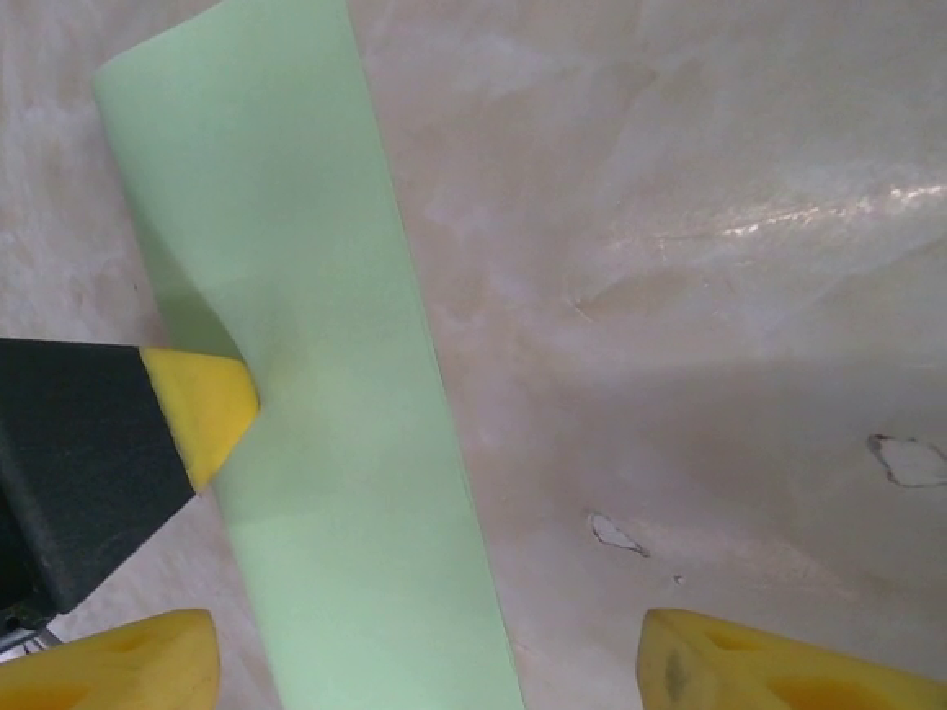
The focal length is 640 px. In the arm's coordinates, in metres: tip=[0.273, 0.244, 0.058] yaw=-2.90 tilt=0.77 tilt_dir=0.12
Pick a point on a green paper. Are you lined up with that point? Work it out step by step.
Green paper: pixel (245, 139)
Where the gripper would land if lowered straight down: (598, 516)
Offset right in the image: about -0.109 m
Offset up in the image: about 0.070 m
Image right, in the arm's axes = (cos(yaw), sin(yaw)) = (cos(-2.90), sin(-2.90)) = (-0.971, -0.239)
Image up, in the arm's axes = (-sin(yaw), cos(yaw)) = (0.239, -0.971)
Move = offset right * image right + offset up * image up = -0.109 * (-0.971, -0.239) + 0.070 * (0.239, -0.971) = (0.123, -0.042) m
Target = tip + move = (0.273, 0.244) + (0.123, -0.042) = (0.396, 0.202) m
Length of the move = sqrt(0.123^2 + (-0.042)^2) = 0.130 m
Lined up (within 0.02 m)? 0.130 >= 0.02, so no
